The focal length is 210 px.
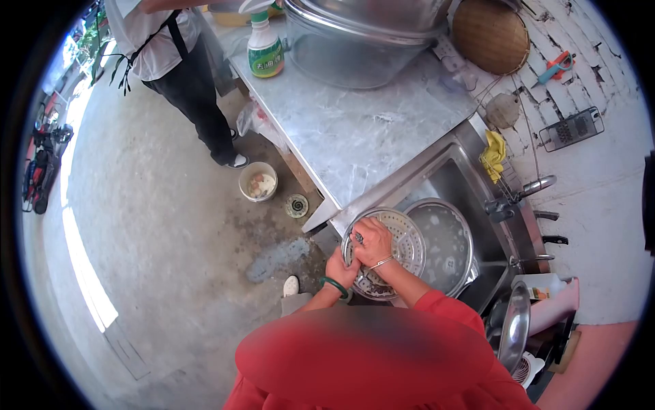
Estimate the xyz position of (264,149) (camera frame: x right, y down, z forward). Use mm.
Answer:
(-500, -356, 1279)

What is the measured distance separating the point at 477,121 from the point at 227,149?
1.199 metres

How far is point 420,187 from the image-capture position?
78.2 centimetres

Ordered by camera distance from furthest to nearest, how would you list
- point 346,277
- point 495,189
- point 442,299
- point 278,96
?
1. point 495,189
2. point 346,277
3. point 278,96
4. point 442,299

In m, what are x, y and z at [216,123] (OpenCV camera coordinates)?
(-0.618, -0.399, 0.850)

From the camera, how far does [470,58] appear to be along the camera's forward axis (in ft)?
1.448

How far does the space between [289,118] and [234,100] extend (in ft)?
4.273

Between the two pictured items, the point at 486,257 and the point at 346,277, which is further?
the point at 486,257

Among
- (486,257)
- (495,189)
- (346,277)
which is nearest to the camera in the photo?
(346,277)

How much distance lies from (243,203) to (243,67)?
97.5 cm

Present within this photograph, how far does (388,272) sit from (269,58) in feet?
1.615

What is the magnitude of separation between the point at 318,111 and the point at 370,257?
31.4cm

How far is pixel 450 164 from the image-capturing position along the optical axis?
2.305 ft

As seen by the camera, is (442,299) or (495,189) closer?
(442,299)

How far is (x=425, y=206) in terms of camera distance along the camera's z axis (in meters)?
0.695

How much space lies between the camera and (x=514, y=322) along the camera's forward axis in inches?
20.71

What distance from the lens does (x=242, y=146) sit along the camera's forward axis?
1233 millimetres

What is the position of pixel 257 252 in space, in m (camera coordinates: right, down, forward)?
(-0.504, 0.293, 1.170)

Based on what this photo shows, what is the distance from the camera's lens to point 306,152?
0.365 m

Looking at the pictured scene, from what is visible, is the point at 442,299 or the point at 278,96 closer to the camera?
the point at 442,299

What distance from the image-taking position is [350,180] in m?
0.375

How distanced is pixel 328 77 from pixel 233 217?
1072mm

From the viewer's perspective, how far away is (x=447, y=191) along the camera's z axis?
0.797m
